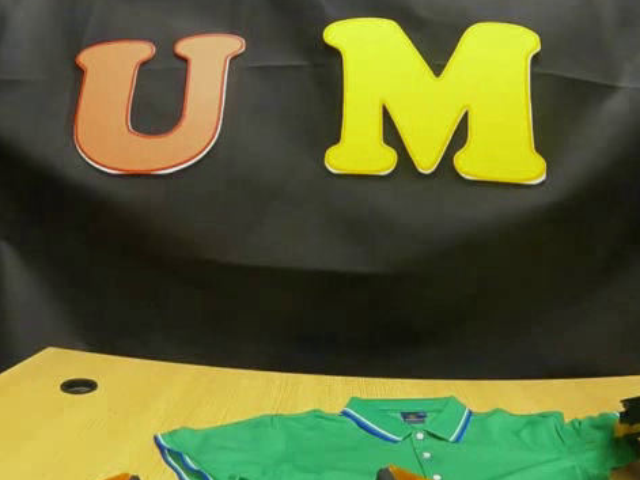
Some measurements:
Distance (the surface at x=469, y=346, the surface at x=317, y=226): 35.5 cm
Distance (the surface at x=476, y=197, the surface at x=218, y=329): 50.8 cm
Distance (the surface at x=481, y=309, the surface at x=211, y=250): 47.5 cm
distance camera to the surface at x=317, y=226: 70.6 cm
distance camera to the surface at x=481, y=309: 71.2 cm
